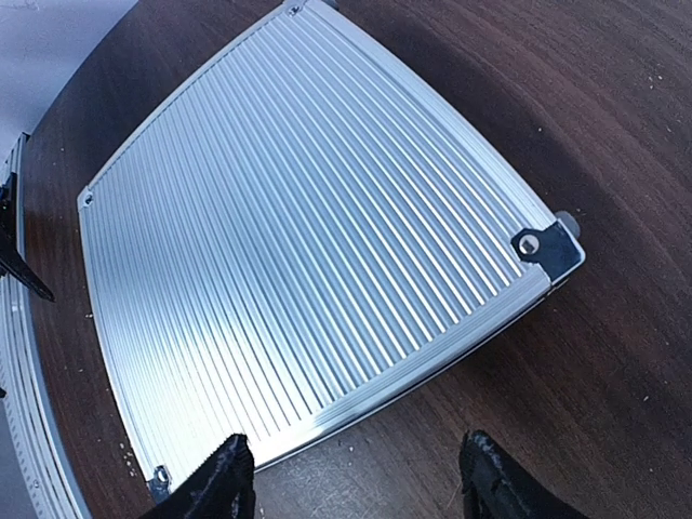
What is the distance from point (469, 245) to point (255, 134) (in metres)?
0.10

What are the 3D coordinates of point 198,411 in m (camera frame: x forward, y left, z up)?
(0.130, 0.062, -0.062)

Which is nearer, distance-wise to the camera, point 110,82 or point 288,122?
point 288,122

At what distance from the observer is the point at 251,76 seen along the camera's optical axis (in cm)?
16.6

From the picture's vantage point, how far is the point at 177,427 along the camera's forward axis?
13.2 centimetres

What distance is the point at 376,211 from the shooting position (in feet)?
0.41

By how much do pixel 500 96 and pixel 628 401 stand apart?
176 millimetres

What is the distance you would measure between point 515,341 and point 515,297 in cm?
6.6

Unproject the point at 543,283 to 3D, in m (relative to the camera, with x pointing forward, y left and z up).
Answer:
(0.100, -0.058, -0.008)

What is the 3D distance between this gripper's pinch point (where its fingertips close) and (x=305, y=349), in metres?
0.04

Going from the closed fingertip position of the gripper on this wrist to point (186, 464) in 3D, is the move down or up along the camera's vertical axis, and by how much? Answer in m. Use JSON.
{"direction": "down", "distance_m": 0.033}

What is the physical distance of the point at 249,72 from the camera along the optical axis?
16.7cm

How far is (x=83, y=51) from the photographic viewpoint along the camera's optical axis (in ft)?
1.43

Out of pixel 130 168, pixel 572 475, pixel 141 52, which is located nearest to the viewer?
pixel 572 475

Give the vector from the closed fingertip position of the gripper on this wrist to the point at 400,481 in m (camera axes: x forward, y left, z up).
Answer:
(0.065, -0.023, -0.056)

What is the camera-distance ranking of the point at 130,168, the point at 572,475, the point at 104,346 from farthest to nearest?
1. the point at 130,168
2. the point at 104,346
3. the point at 572,475

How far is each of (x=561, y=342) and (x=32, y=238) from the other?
0.55m

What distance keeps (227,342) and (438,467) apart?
114 mm

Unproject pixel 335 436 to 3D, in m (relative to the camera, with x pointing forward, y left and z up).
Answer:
(0.173, 0.008, -0.092)

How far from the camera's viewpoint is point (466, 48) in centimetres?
20.1

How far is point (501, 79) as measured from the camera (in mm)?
188

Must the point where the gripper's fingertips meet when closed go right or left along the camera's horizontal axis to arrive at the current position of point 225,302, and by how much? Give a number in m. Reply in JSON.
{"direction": "left", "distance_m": 0.051}

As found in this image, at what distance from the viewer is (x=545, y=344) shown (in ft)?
0.49

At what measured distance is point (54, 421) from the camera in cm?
26.0

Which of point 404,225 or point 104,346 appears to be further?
point 104,346

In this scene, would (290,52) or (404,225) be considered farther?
(290,52)

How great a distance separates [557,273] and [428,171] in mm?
54
